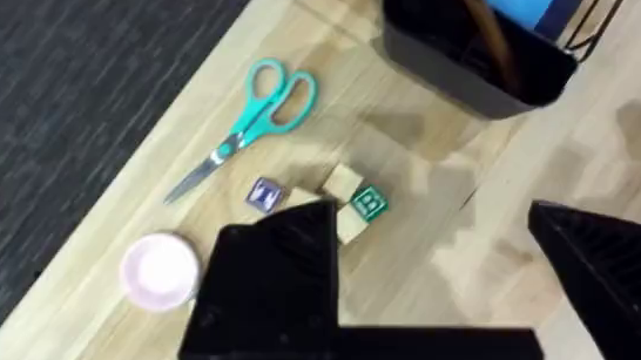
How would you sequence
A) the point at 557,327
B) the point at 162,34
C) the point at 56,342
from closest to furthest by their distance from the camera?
the point at 557,327 → the point at 56,342 → the point at 162,34

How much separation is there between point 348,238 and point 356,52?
202 mm

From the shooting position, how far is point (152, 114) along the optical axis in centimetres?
140.8

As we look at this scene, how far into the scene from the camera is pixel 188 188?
47.1 centimetres

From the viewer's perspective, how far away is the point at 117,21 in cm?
142.9

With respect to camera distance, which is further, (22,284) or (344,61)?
(22,284)

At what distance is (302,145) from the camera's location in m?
0.465

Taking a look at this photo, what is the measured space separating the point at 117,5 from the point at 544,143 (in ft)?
4.732

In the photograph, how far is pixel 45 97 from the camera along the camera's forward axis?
144.9 cm

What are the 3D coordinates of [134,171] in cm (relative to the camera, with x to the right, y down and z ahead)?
(-20.4, -0.9, 48.0)

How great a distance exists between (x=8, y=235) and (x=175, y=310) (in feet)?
4.304

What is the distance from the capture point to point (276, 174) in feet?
1.529

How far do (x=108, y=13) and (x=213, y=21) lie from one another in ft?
1.169

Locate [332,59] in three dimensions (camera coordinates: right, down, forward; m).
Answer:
(0.014, -0.132, 0.465)

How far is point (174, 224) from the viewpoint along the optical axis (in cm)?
47.4

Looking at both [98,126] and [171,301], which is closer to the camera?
[171,301]

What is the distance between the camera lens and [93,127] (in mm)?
1430

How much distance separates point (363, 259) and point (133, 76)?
1.239 metres

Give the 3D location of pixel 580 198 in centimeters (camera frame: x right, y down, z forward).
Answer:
(27.3, 2.0, 43.7)

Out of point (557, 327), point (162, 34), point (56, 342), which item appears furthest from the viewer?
point (162, 34)

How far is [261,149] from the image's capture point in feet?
1.537

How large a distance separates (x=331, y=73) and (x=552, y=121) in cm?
24.0

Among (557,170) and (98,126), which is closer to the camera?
(557,170)
